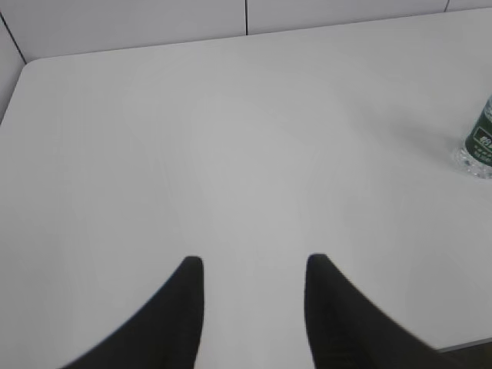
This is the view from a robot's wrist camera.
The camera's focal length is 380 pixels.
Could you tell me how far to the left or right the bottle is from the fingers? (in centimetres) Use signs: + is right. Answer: 26.3
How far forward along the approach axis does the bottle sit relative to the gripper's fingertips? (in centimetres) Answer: 32.9
